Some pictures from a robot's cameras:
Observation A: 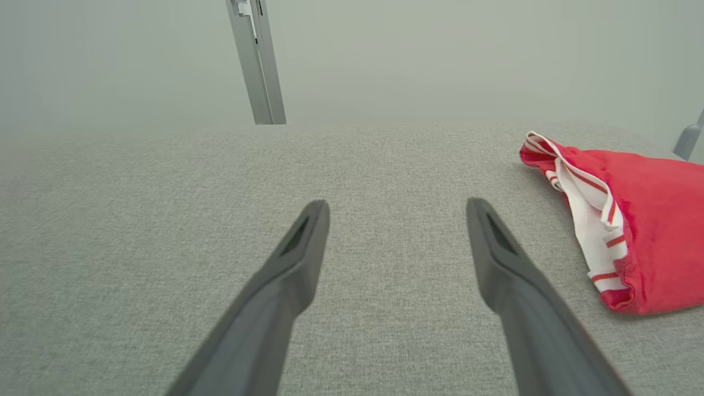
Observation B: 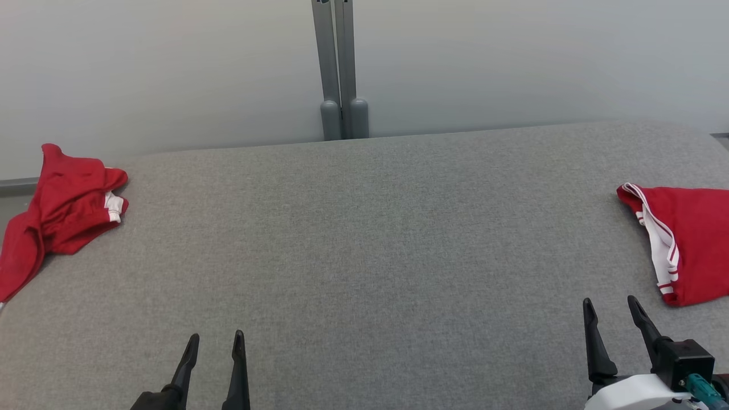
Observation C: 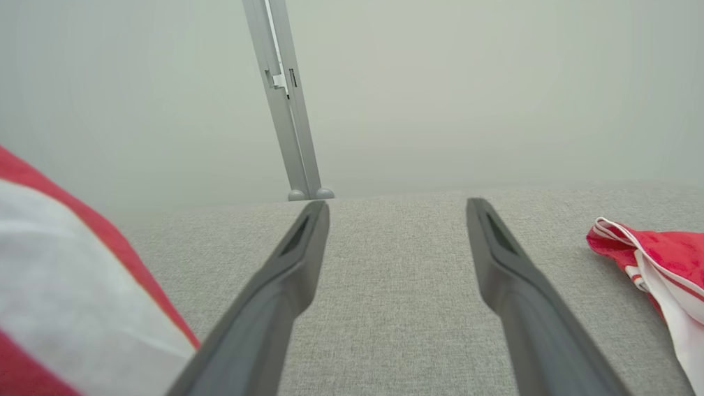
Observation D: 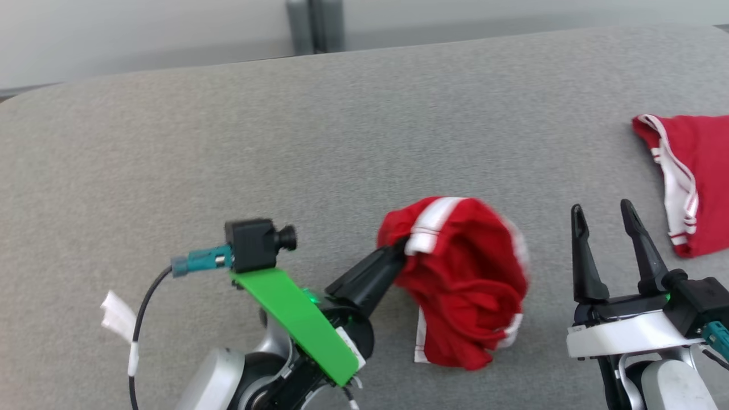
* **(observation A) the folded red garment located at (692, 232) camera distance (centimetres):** 22.1
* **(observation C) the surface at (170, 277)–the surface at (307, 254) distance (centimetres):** 31.3
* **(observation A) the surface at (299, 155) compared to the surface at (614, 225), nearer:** surface at (614, 225)
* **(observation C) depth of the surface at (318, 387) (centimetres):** 22.5
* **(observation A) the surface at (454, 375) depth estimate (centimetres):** 18.3
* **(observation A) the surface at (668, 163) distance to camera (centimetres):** 30.3
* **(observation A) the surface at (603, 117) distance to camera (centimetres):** 72.6
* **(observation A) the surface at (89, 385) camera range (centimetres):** 19.7
